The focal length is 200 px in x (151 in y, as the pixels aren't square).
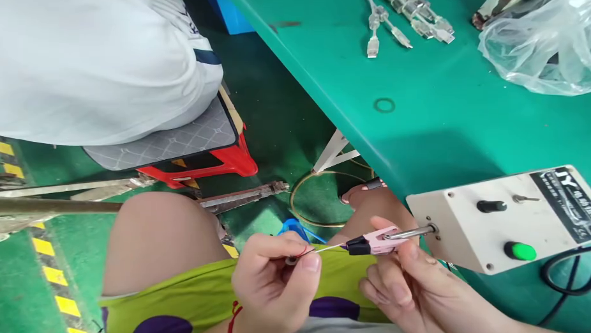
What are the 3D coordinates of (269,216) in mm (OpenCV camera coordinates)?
(-122, 324, 968)

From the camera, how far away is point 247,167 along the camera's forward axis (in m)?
0.959

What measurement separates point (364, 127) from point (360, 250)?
0.189 meters

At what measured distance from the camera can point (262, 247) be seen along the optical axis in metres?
0.149

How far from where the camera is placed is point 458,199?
0.507ft

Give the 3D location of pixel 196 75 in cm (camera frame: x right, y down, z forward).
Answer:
(-19.0, -23.5, 42.9)

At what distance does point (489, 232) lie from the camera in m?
0.144

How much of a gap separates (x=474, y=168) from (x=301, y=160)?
34.22 inches

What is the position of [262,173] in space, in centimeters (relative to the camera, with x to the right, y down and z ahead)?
(-17.4, 5.4, 109.8)

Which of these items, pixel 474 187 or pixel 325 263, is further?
pixel 325 263

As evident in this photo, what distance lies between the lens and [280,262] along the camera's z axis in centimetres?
17.8

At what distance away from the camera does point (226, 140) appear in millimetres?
548

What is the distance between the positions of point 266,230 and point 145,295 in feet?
2.280

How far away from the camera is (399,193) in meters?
0.221

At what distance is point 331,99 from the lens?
26.6 centimetres

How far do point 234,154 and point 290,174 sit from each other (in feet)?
1.043

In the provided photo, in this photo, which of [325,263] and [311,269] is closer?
[311,269]

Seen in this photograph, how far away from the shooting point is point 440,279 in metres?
0.146

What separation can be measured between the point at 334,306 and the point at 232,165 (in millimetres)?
736

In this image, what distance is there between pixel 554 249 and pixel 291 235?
228 millimetres
